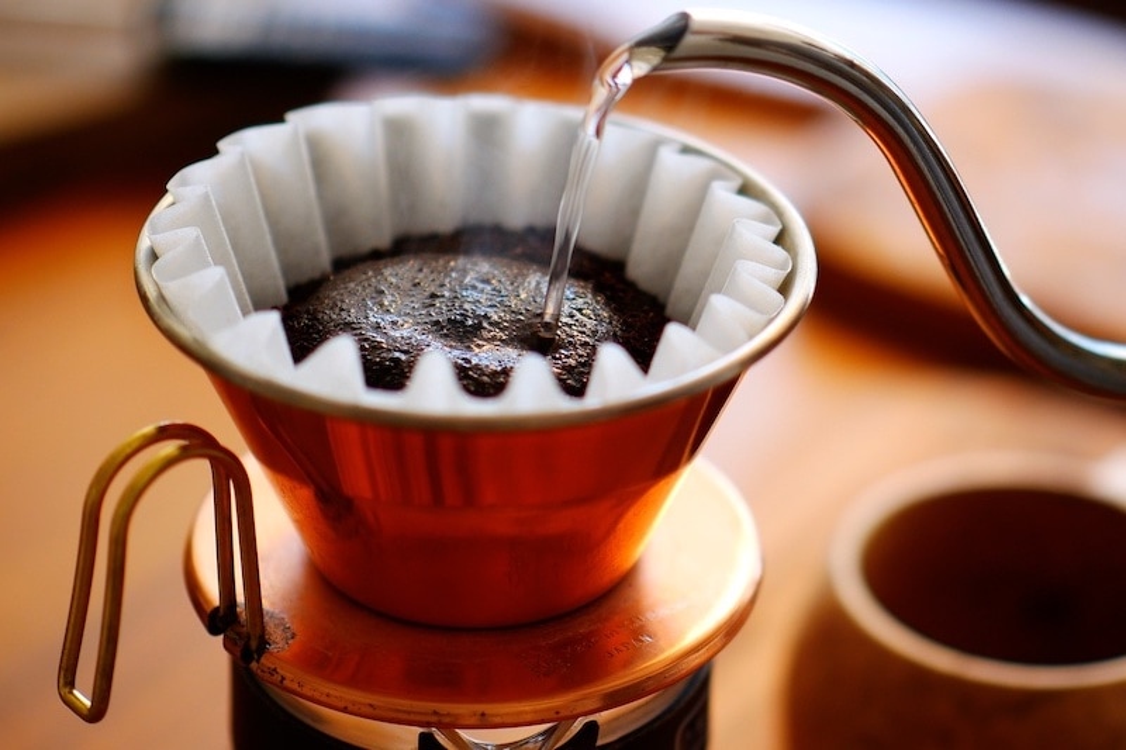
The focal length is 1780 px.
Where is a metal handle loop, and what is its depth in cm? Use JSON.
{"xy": [117, 541], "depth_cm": 28.6}
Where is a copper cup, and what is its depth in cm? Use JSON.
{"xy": [484, 473], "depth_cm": 27.3}
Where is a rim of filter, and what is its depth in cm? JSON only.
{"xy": [551, 417], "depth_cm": 26.3}
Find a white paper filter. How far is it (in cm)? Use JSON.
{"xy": [438, 192], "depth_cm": 36.6}
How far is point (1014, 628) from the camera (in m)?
0.398
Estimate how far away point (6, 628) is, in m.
0.403
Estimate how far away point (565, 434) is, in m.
0.268
